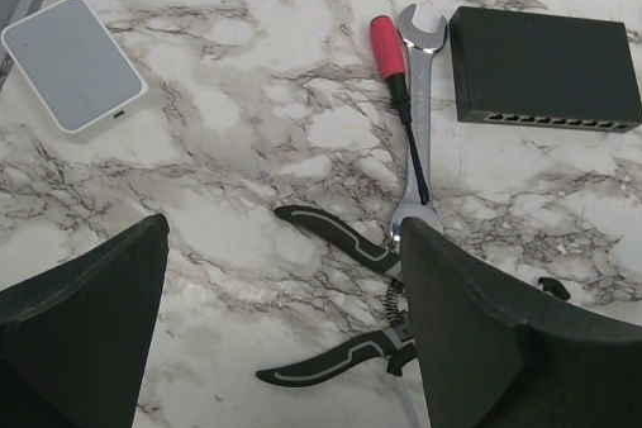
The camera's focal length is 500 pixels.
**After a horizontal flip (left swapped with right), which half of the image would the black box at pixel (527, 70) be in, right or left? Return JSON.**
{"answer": "left"}

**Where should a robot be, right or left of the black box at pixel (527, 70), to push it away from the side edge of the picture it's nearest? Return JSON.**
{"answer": "right"}

